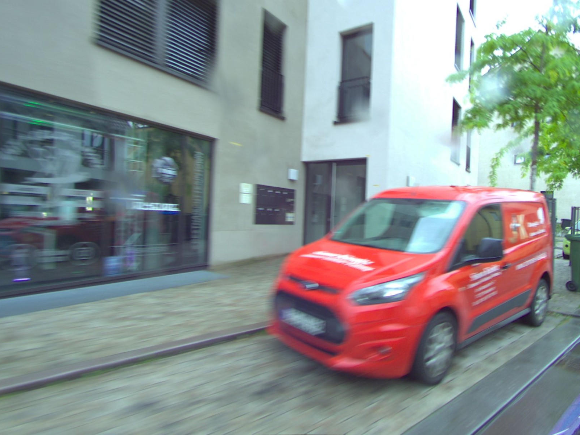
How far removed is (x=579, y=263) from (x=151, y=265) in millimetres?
8103

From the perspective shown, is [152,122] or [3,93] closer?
[3,93]

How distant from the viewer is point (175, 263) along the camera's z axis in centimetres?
710

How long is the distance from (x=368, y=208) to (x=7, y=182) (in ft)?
15.4

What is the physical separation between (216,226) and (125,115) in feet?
8.65

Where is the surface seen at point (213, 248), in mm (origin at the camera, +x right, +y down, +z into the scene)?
(-1575, 618, 7547)

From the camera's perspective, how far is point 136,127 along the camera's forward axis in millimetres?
6567

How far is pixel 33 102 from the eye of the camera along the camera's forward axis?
5221mm

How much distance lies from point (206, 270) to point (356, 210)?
3.82 m

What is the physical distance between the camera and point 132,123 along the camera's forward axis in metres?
6.40

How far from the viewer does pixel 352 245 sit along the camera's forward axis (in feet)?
12.3

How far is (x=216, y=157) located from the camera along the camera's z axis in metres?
7.51

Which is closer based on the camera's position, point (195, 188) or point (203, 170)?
point (195, 188)

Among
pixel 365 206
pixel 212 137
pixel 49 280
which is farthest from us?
pixel 212 137

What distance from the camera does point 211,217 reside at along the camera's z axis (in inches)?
296

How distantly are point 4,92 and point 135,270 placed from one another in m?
3.50

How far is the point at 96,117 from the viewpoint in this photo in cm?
590

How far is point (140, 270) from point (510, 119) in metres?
7.99

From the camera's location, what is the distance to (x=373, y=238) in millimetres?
4109

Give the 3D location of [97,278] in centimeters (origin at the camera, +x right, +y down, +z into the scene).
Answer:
(-300, 92, 577)

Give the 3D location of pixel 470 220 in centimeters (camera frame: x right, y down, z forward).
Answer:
(179, 3, 348)

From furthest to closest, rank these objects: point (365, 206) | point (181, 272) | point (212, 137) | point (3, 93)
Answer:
point (212, 137), point (181, 272), point (3, 93), point (365, 206)
